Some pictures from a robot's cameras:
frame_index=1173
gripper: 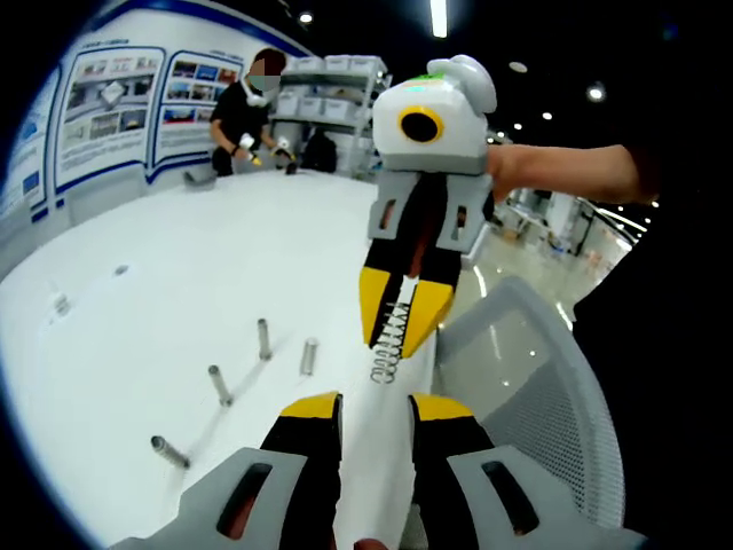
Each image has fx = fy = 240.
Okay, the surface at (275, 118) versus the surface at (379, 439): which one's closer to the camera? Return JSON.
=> {"estimate": "surface at (379, 439)"}
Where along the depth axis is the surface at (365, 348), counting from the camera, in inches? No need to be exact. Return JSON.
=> {"estimate_in": 13}
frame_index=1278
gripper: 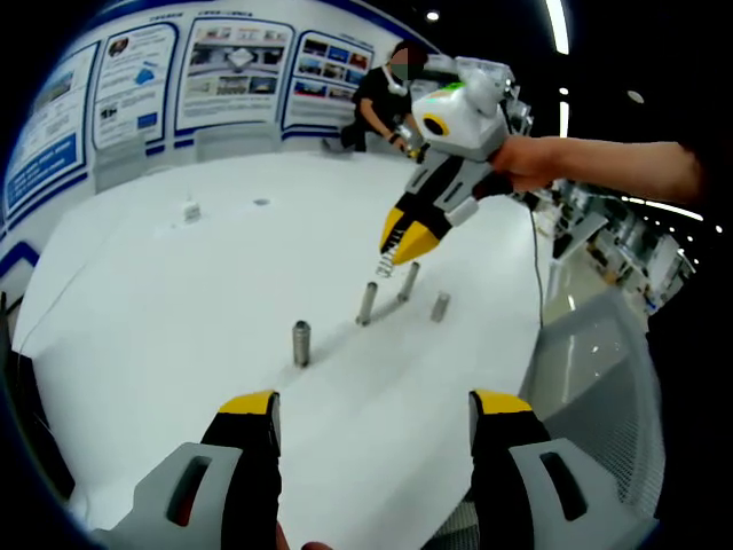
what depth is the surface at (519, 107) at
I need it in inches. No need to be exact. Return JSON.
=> {"estimate_in": 85}
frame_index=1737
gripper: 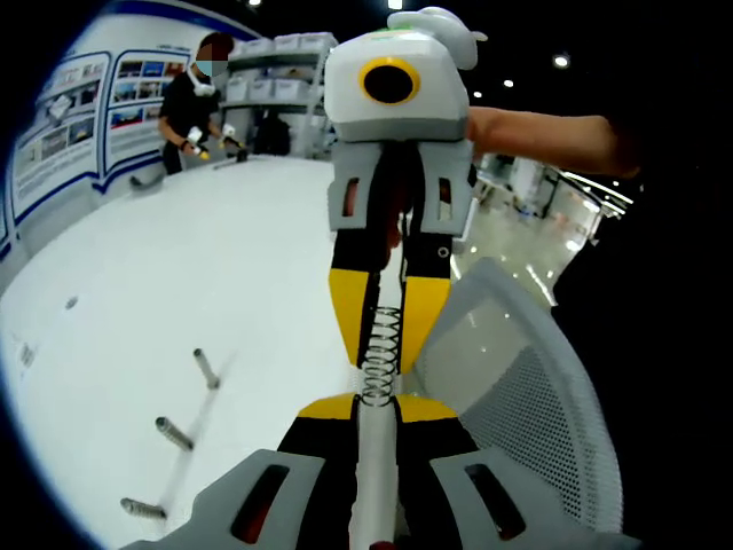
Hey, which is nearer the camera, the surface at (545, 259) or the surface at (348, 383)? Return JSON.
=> {"estimate": "surface at (348, 383)"}
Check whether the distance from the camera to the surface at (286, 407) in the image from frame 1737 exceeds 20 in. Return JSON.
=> {"estimate": false}
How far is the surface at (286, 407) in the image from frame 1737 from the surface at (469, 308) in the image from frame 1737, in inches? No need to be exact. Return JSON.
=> {"estimate_in": 9}
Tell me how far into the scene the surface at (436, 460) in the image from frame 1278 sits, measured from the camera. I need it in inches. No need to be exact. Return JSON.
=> {"estimate_in": 7}
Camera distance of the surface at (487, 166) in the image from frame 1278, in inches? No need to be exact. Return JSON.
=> {"estimate_in": 7}
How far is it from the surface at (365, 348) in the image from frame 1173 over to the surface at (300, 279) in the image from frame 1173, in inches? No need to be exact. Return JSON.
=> {"estimate_in": 7}
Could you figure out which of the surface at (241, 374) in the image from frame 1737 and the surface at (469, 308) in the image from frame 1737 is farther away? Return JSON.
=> {"estimate": "surface at (469, 308) in the image from frame 1737"}
